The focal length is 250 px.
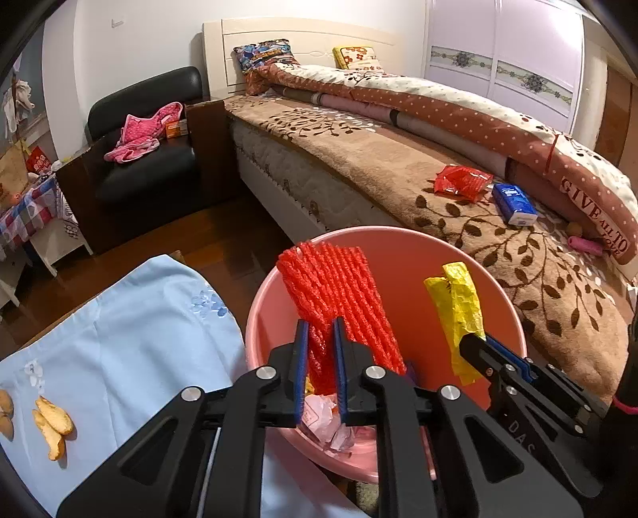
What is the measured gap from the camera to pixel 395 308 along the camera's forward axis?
0.930 ft

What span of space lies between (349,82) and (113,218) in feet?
3.910

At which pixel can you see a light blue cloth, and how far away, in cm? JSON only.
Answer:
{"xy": [132, 339], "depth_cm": 17.6}

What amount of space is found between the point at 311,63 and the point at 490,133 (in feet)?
5.445

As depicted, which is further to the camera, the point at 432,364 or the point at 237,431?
the point at 432,364

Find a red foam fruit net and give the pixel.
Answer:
(339, 295)

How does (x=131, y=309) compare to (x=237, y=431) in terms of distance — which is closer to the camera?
(x=237, y=431)

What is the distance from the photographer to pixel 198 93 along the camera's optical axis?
113.8cm

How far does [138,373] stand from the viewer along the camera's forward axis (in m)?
0.156

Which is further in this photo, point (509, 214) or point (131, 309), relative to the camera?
point (509, 214)

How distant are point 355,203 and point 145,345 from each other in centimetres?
40.9

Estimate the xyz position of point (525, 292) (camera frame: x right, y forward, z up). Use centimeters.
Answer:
(25.1, 22.1, -3.7)

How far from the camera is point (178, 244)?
3.269 ft

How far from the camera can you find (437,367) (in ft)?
0.898

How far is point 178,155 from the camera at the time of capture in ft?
3.031

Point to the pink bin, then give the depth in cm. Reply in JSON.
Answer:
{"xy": [510, 319], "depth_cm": 16.4}

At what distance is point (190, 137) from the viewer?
3.086 ft

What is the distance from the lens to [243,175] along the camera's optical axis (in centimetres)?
112.2

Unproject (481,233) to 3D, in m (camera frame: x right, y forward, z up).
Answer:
(0.217, 0.277, 0.039)

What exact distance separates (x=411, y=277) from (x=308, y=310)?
171mm

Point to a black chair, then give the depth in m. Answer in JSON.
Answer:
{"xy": [148, 159], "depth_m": 0.871}
